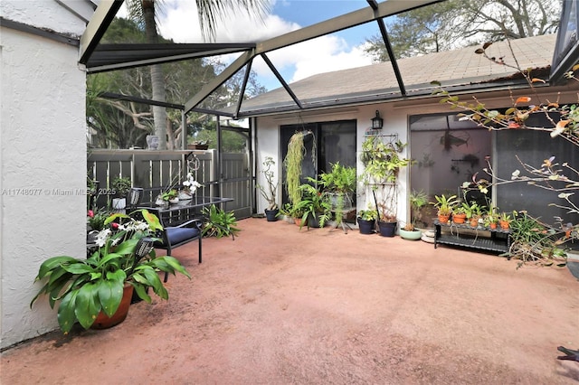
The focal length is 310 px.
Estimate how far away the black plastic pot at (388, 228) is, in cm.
509.0
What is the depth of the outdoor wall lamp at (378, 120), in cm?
525.0
